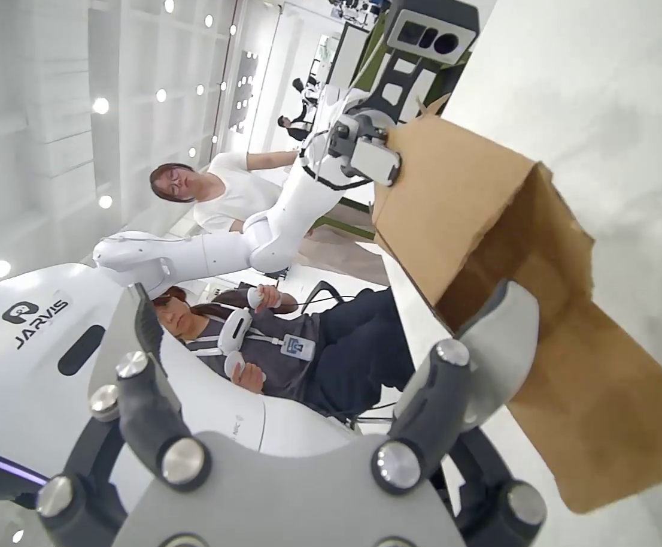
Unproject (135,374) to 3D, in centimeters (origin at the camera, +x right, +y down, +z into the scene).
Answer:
(-5.1, 2.7, 6.9)

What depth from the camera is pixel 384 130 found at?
0.239m

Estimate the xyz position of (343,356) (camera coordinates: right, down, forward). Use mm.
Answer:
(32, 240, 828)

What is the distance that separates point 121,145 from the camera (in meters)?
4.399

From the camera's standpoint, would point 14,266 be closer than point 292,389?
No

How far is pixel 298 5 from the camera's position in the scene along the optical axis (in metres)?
5.044

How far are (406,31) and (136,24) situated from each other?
5912mm

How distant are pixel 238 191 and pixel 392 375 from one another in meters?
0.993

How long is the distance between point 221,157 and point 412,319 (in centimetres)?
116.8

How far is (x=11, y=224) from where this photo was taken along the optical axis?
3222 mm

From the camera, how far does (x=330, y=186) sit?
364mm

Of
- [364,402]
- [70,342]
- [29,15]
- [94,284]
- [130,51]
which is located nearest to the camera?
[70,342]

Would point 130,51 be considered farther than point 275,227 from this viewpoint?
Yes

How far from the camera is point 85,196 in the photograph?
4.183 metres

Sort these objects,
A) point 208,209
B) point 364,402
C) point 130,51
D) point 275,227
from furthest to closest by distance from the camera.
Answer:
point 130,51 > point 208,209 > point 364,402 > point 275,227

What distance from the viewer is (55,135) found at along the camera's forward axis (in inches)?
131.63

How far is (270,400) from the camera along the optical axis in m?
0.474

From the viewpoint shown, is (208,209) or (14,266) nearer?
(208,209)

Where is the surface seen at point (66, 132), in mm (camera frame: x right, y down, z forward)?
(-3800, -2032, 3479)

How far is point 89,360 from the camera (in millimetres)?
304

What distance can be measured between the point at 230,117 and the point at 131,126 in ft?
8.290

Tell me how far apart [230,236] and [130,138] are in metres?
5.730

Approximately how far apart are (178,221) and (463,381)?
7157 millimetres
